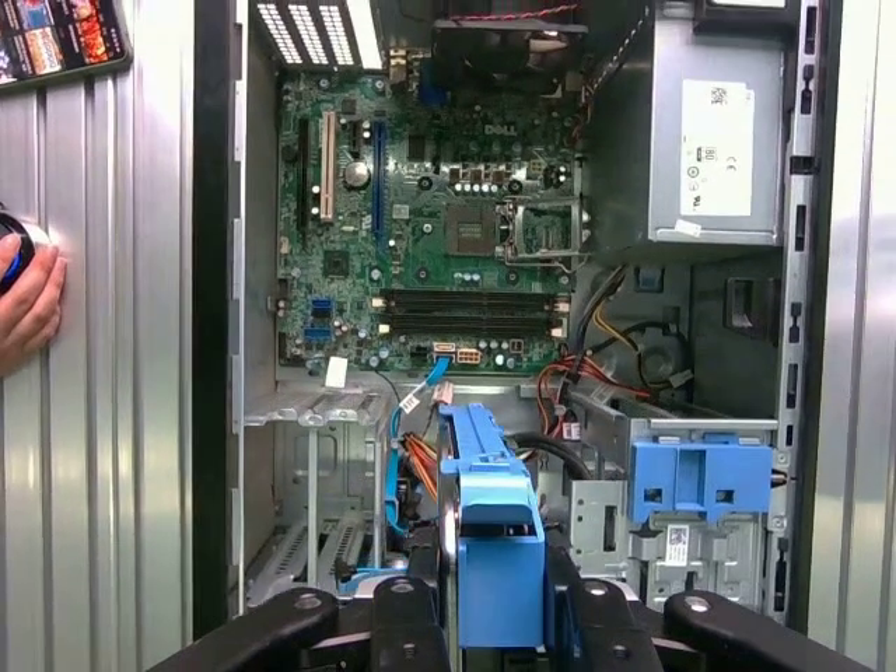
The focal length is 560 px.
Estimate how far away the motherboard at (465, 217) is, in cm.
45.6
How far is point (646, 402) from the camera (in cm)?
44.2
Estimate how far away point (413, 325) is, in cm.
46.0
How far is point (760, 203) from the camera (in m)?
0.325
